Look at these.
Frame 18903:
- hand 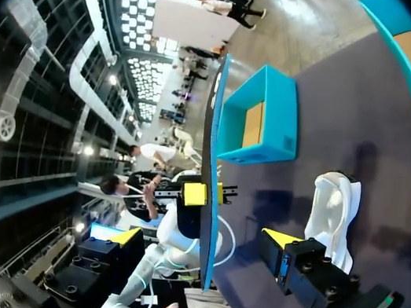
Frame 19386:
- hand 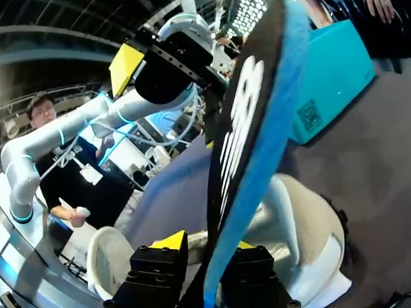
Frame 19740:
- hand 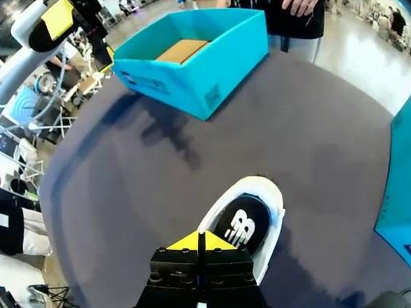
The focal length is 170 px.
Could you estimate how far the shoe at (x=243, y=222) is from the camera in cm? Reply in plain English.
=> Depth: 17 centimetres.
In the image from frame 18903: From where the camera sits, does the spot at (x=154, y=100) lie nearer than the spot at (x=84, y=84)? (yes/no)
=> No
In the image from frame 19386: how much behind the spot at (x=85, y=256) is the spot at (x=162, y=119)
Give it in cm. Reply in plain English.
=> I'd say 133 centimetres.
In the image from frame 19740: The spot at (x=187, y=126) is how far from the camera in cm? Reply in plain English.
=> Depth: 35 centimetres.
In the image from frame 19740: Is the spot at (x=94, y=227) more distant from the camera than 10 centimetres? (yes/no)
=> Yes
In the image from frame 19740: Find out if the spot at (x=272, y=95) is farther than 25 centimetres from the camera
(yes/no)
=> Yes
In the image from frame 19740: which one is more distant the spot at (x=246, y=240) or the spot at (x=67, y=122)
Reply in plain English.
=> The spot at (x=67, y=122), I'd say.
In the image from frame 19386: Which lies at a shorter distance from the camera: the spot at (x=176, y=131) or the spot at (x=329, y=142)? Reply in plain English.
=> The spot at (x=329, y=142) is nearer.
